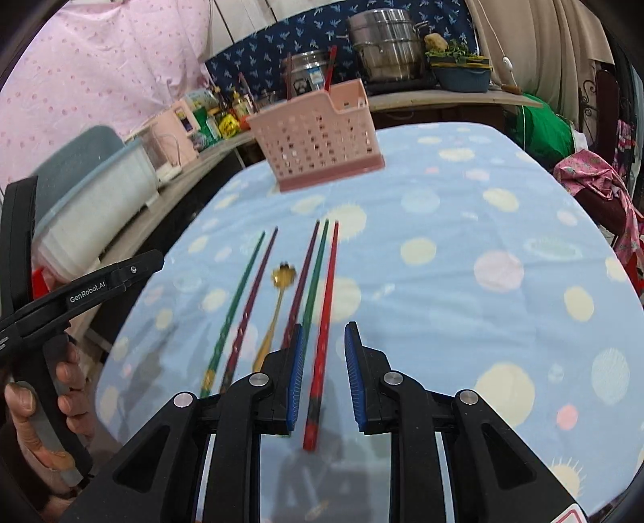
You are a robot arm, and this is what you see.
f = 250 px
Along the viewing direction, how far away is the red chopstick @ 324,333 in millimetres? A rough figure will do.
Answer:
197 mm
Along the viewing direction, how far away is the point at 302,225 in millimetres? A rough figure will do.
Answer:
319 mm
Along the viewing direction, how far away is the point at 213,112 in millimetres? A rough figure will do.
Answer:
1012 mm
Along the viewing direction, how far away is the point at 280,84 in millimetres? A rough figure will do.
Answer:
1081 mm
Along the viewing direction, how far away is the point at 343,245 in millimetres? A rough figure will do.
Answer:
265 mm
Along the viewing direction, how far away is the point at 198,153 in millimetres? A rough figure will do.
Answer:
828 mm
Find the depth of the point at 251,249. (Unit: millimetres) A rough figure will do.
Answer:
321 mm
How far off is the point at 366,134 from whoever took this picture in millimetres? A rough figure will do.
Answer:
331 mm
